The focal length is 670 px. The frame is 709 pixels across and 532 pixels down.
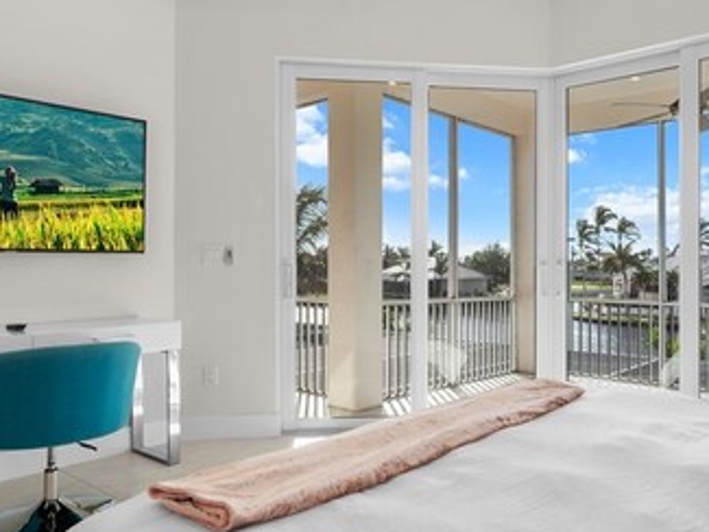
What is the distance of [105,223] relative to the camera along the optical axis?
374 centimetres

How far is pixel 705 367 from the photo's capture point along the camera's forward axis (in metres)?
3.56

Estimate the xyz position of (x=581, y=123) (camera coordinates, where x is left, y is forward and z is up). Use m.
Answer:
(-1.47, 4.20, 0.92)

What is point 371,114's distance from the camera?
14.1ft

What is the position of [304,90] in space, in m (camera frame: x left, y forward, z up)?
(0.30, 4.27, 1.10)

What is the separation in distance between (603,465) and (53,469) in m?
2.32

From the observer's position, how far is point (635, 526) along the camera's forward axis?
1.13 meters

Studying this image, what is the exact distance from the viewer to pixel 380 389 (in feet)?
14.2

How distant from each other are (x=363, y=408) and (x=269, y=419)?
0.60 metres

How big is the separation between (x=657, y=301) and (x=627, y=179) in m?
0.77

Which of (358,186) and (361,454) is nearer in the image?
(361,454)

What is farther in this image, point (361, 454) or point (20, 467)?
point (20, 467)

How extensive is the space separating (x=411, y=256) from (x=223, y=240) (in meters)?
1.14

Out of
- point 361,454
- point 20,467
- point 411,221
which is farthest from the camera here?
point 411,221

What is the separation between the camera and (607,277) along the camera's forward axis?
4060 millimetres

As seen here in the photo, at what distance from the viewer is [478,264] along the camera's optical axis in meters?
4.37

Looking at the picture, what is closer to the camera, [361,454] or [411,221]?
[361,454]

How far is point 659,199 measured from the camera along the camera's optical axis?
3789 mm

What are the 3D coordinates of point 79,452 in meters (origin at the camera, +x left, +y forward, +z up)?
(1.41, 3.70, -0.97)

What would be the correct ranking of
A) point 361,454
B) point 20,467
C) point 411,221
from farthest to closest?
point 411,221, point 20,467, point 361,454

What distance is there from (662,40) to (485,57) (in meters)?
1.06

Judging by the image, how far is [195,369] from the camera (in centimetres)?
410

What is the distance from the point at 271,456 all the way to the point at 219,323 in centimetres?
263
